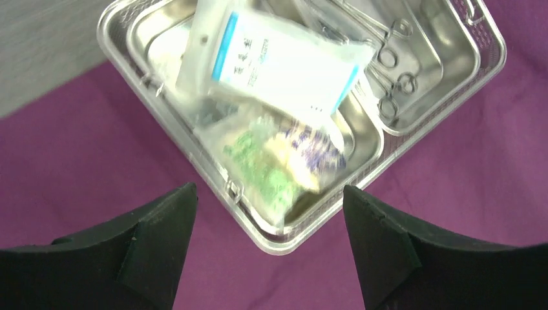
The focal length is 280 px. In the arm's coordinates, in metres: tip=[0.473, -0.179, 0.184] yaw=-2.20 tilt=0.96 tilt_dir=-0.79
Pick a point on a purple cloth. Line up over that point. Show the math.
Purple cloth: pixel (92, 159)
Going straight down, the gripper lands at: (244, 184)
Error right in the image ≈ -0.144 m
Error up in the image ≈ 0.024 m
Image right, in the arm's axes = (cos(yaw), sin(yaw)) = (cos(-2.20), sin(-2.20)) = (-0.589, -0.808)
Image up, in the arm's axes = (-sin(yaw), cos(yaw)) = (0.808, -0.589)
Move = error right · image right + error up · image up = -0.144 · (-0.589, -0.808) + 0.024 · (0.808, -0.589) = (0.104, 0.102) m
Target = tip + move = (0.473, -0.179) + (0.104, 0.102) = (0.577, -0.077) m
Length of the move = √(0.104² + 0.102²) = 0.146 m
Lined up before moving (within 0.02 m)? 0.146 ≥ 0.02, so no
